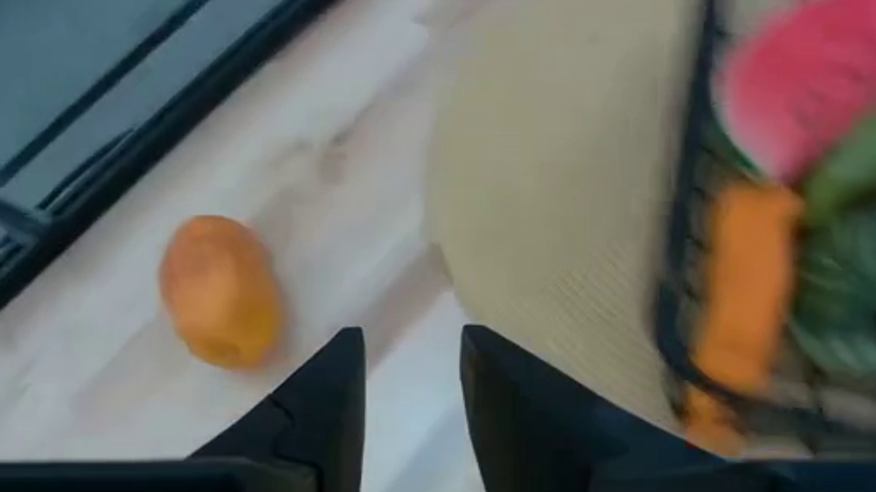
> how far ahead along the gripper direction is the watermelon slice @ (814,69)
17.2 centimetres
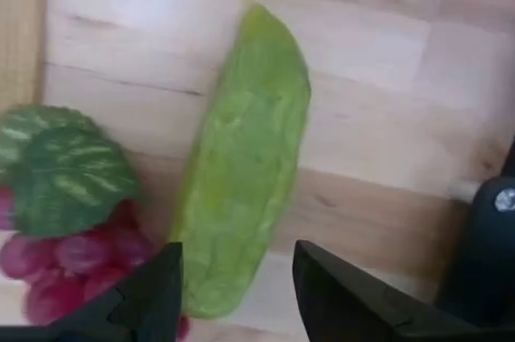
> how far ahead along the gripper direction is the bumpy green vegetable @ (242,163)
3.1 centimetres
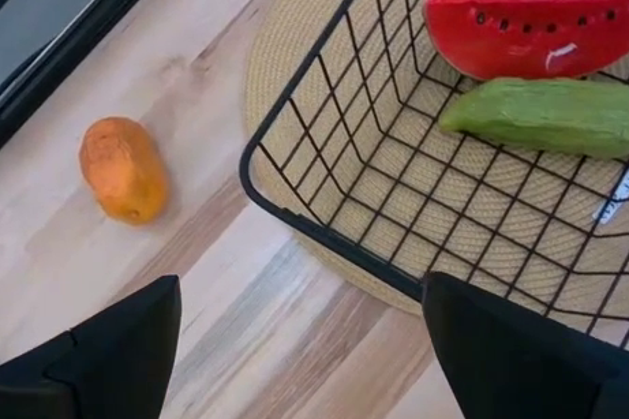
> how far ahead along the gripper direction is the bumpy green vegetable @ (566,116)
18.7 centimetres
